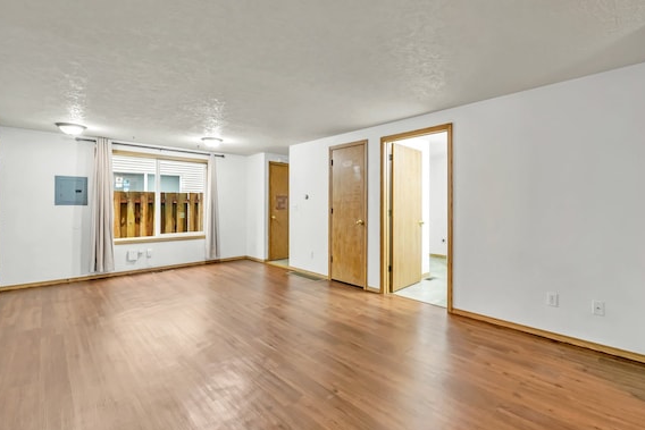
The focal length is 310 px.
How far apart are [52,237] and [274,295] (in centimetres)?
372

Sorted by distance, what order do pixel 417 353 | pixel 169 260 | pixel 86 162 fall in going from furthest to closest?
pixel 169 260, pixel 86 162, pixel 417 353

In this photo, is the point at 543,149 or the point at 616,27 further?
the point at 543,149

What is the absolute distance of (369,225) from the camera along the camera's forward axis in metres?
4.63

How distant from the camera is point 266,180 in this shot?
22.8 feet

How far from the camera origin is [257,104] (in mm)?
3536

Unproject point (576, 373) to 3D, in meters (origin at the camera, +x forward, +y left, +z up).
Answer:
(2.31, -1.90, -1.19)

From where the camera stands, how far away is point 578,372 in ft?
7.63

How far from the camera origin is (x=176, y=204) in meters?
6.48

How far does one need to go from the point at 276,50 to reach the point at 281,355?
2.42m

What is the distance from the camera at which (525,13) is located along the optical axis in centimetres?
177

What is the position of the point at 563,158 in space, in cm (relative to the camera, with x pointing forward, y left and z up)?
(279, -222, 52)

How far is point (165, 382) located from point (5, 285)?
4260 mm

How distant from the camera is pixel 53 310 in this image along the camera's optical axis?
12.8 ft

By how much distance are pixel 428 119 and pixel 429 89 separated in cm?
92

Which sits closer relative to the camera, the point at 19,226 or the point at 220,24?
the point at 220,24

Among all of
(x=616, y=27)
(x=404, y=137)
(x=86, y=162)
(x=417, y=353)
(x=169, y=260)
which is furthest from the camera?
(x=169, y=260)

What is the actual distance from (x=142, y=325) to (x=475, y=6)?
157 inches

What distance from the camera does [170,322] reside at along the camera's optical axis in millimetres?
3442

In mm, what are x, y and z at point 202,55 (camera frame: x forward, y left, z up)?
(2350, 898, 1209)

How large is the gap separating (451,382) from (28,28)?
367 centimetres

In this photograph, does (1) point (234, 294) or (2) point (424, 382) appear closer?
(2) point (424, 382)

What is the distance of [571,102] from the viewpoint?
8.95 ft
